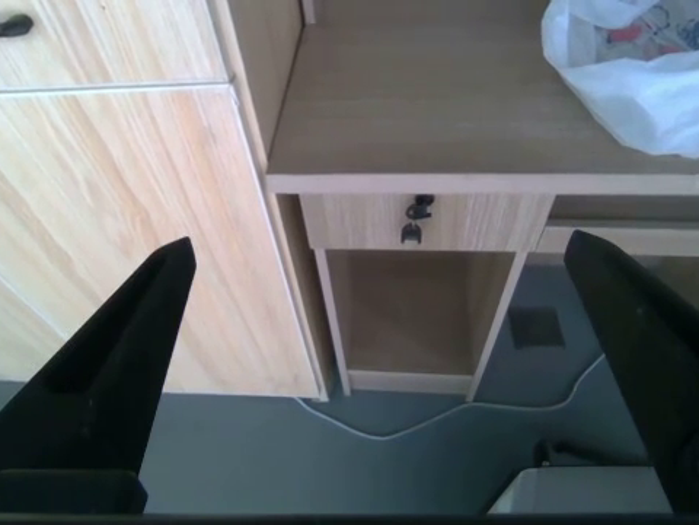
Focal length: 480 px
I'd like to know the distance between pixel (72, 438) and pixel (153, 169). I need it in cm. 42.1
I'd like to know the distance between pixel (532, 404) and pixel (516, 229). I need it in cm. 53.0
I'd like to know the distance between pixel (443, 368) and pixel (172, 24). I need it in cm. 68.6
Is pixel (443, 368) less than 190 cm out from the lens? yes
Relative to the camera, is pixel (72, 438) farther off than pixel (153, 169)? no
